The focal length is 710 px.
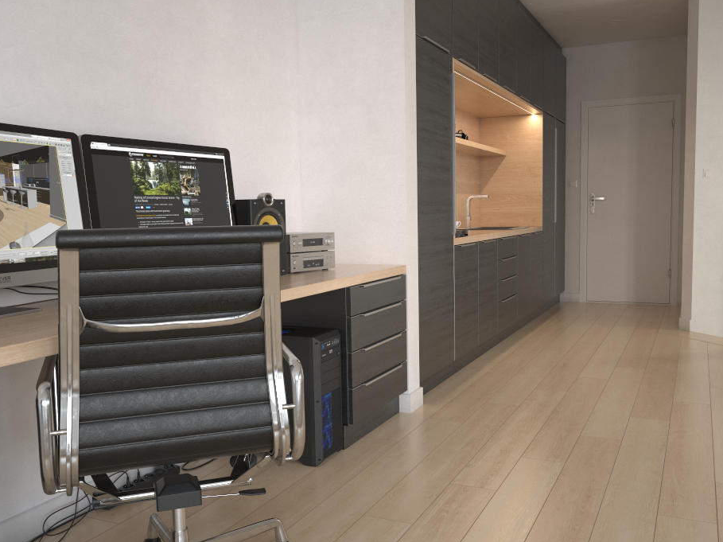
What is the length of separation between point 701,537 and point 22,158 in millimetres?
2333

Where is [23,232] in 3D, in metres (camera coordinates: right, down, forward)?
(-0.97, -0.11, 2.04)

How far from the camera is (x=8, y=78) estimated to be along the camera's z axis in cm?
216

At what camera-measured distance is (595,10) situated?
6056mm

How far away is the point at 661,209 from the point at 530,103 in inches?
86.8

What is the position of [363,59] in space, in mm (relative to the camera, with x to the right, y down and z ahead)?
(8, -1051, 3512)

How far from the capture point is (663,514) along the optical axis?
2.32 m

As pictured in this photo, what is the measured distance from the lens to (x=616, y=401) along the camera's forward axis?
3.68 meters

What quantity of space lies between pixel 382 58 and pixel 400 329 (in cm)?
133

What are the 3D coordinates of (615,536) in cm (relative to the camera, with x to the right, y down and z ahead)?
(79, 82, 217)

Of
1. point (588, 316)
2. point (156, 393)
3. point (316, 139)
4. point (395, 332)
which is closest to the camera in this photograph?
point (156, 393)

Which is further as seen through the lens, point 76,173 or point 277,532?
point 76,173

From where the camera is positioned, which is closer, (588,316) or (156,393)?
(156,393)

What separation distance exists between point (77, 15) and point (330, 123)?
147 centimetres

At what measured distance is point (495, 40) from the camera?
492cm

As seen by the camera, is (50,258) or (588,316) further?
(588,316)

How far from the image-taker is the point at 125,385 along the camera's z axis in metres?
1.59

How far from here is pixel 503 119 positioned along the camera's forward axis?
6.58 meters

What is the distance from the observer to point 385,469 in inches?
110

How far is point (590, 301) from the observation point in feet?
24.8

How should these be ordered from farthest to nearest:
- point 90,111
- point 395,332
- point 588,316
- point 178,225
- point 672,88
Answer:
point 672,88
point 588,316
point 395,332
point 178,225
point 90,111

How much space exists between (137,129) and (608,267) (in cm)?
593

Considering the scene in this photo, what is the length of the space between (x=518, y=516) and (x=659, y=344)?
10.9ft
